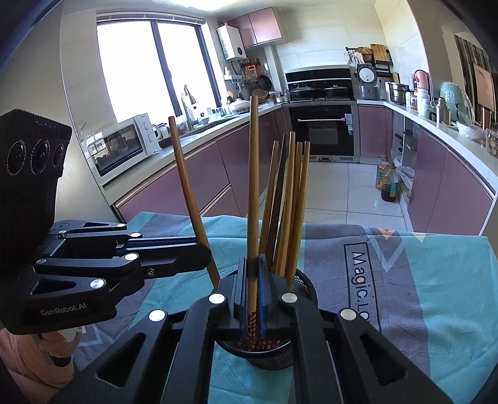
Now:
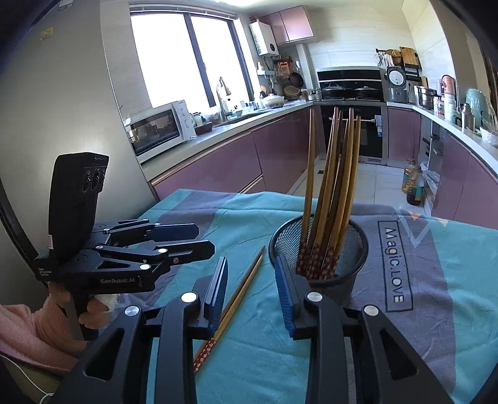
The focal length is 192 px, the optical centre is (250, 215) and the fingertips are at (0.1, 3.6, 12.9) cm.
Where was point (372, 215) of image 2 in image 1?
[338, 238]
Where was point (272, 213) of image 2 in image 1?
[229, 241]
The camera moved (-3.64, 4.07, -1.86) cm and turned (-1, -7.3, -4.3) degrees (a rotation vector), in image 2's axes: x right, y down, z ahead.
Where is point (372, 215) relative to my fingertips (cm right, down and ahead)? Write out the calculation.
In image 1: (338, 238)
Lens distortion: too large to triangulate
Estimated depth ≈ 26.4 cm
Right of the camera ≈ 19.8 cm
Down from the camera ≈ 0.1 cm
From the fingertips = (right, down, depth) − fingertips = (19.8, 0.1, 26.4) − (0.1, 3.6, 12.9) = (19.7, -3.5, 13.5) cm
Between the fingers? no
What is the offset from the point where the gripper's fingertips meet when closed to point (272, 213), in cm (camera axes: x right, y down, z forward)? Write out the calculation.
In image 1: (229, 241)
Lens distortion: small
Corrected for the turn = (229, 241) rotated by (1, 7.3, 4.3) degrees = (252, 237)
Shift in y = 237 − 213 = 24 px
Pixels from centre = 237 − 215 = 22 px
Depth = (focal length × move down − pixels from centre × move ahead) ÷ shift = (192 × 4.07 − 22 × (-1.86)) ÷ 24 = (781.44 − (-40.92)) ÷ 24 = 822.36 ÷ 24 = 34.3 cm
Right of the camera = (x − centre x) × depth ÷ focal length = (272 − 250) × 34.3 ÷ 192 = 3.9 cm
Down from the camera = (y − centre y) × depth ÷ focal length = (213 − 215) × 34.3 ÷ 192 = -0.4 cm
From the fingertips = (right, down, depth) − fingertips = (3.9, -0.4, 34.3) − (0.1, 3.6, 12.9) = (3.8, -4.0, 21.4) cm
Between the fingers? no
